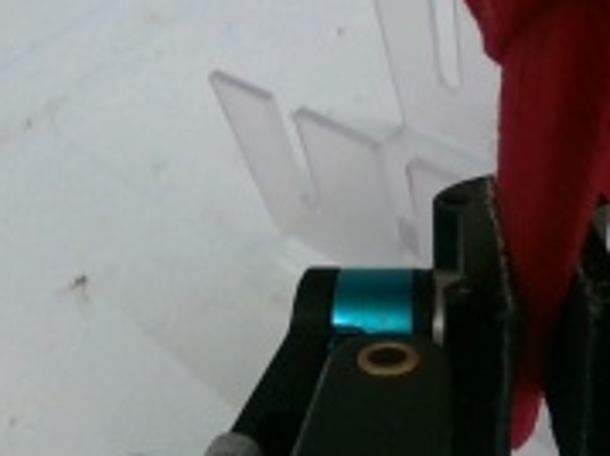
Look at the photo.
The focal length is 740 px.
* **distance camera to the point at (x=322, y=73):** 0.319 meters
* **depth reading for the point at (x=66, y=290):** 0.270 meters
* **Euclidean the point at (x=267, y=420)–the point at (x=322, y=73):** 0.259 meters
* **estimated 3D distance, the point at (x=69, y=205) to the point at (x=410, y=22):** 0.151 meters
* **farther object (the point at (x=267, y=420) | the point at (x=69, y=205)):** the point at (x=69, y=205)
* **camera-to-point at (x=410, y=22) distance:** 0.235 meters
* **the point at (x=212, y=362) distance from viewpoint:** 0.229 meters
* **the point at (x=148, y=335) depth (from camera):** 0.244 meters
